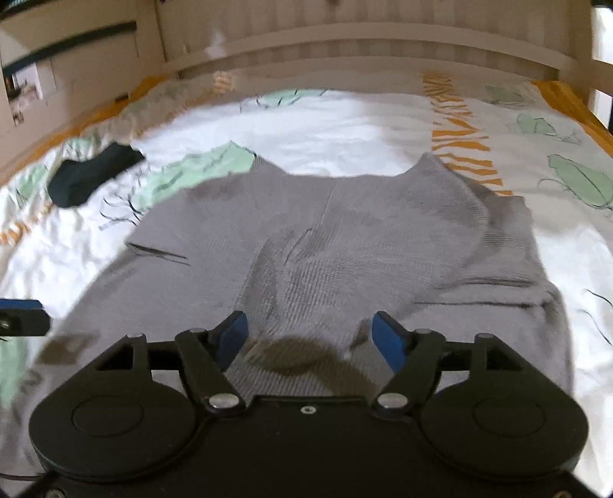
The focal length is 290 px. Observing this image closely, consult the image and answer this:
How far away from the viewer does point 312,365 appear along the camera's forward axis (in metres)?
0.15

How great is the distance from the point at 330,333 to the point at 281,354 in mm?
30

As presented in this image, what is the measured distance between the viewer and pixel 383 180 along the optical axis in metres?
0.24

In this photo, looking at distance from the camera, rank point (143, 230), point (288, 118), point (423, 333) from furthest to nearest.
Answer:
point (288, 118) → point (143, 230) → point (423, 333)

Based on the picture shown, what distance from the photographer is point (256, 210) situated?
0.782ft

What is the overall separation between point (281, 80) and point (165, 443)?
40.52 inches

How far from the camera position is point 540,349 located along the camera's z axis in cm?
13.8

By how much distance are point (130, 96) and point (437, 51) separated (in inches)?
47.71

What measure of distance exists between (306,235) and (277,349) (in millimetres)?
83

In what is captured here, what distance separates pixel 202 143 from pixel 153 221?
1.066 feet

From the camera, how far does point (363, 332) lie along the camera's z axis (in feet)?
0.51

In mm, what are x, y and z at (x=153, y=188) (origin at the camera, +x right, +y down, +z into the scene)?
(-254, -105, 403)

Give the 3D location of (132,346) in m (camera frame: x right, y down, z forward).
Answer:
(-0.056, 0.029, 0.074)

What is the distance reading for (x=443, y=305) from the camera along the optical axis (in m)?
0.17

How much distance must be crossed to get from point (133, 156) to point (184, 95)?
0.56 meters

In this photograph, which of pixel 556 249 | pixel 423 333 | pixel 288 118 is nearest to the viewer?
pixel 423 333

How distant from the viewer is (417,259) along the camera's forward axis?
0.18 metres

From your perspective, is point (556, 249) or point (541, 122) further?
point (541, 122)

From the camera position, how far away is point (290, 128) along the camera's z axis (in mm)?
497

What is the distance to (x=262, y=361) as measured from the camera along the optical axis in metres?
0.15

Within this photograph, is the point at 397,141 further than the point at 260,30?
No

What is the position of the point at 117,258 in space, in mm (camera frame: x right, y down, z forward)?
(-222, 4, 273)

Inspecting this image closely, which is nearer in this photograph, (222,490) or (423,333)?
(222,490)
